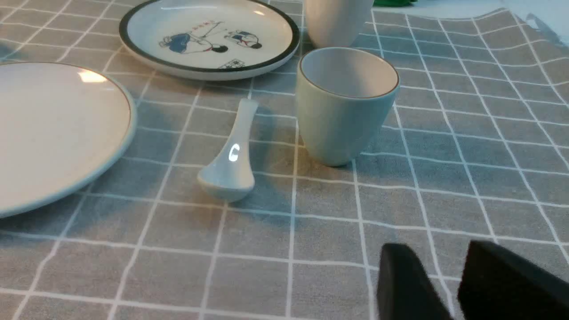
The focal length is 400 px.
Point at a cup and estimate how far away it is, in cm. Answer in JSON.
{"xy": [346, 102], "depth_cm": 27.3}
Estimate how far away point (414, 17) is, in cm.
57.9
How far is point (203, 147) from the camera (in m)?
0.334
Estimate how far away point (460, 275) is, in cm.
26.8
